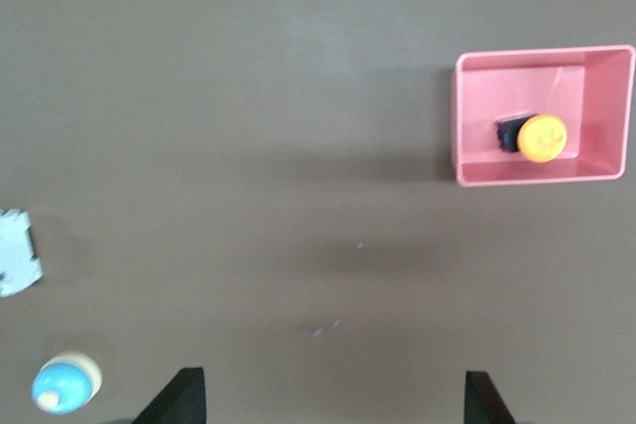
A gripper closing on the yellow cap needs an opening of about 40 millimetres.
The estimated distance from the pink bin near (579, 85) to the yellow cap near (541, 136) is 110 millimetres.
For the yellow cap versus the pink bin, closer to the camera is the yellow cap.
